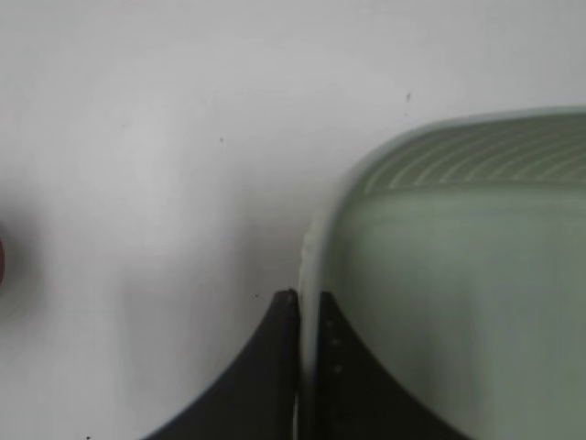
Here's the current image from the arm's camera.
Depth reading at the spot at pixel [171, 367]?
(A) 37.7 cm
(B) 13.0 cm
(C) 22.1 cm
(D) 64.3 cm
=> C
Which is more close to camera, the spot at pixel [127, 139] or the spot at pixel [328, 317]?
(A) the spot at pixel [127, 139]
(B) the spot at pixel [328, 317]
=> B
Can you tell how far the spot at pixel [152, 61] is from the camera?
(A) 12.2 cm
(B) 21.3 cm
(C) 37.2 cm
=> B
